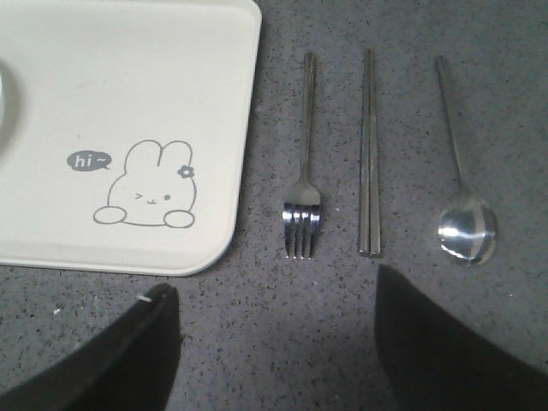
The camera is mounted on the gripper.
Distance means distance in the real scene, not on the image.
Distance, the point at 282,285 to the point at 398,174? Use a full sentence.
Between the point at 282,285 and the point at 398,174, the distance is 4.5 in.
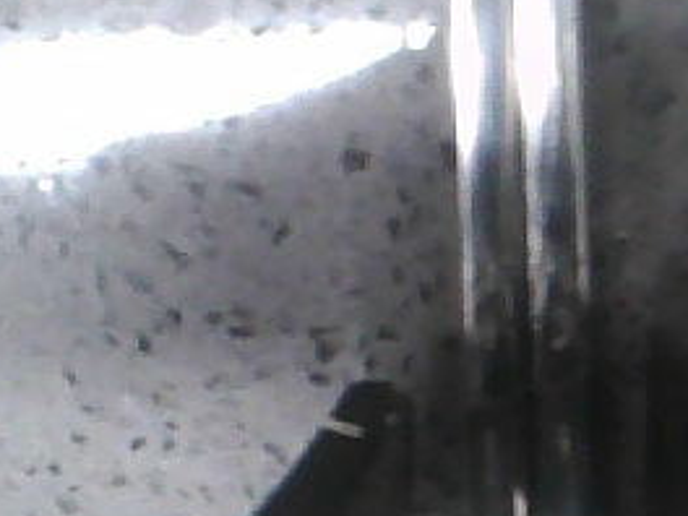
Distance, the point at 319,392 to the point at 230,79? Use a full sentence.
Between the point at 319,392 and the point at 230,79, the distance is 1.3 in.
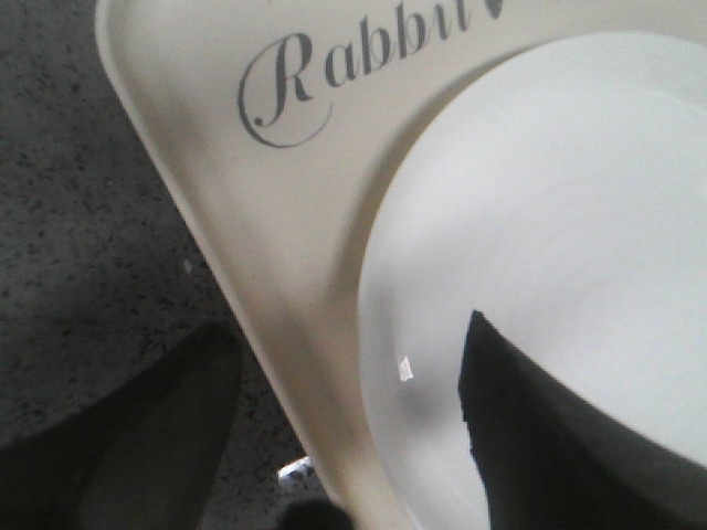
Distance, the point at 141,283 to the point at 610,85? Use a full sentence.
Between the point at 141,283 and the point at 610,85, the distance is 6.3 in.
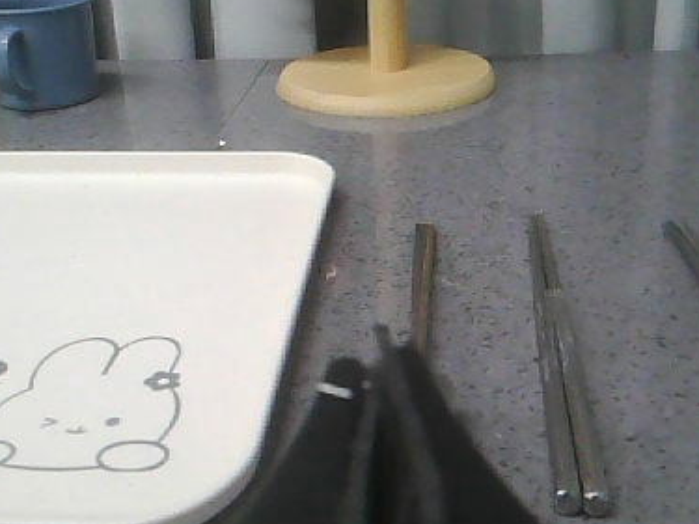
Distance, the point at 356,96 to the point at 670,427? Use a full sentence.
Between the point at 356,96 and the point at 670,427, the distance is 13.4 in.
